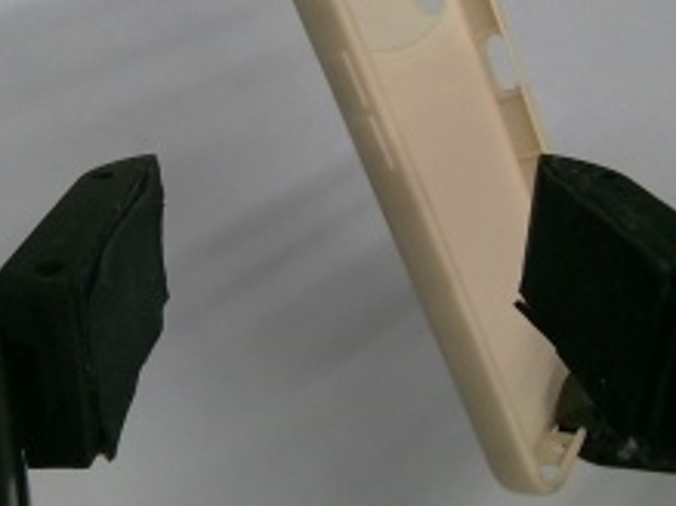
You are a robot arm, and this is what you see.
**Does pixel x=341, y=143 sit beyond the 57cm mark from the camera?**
No

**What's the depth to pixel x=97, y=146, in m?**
0.257m

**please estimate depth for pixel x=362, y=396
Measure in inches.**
10.9in

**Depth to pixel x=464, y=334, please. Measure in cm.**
15.6cm

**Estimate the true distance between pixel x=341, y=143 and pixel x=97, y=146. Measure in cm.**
10.9cm

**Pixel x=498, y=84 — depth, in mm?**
204mm

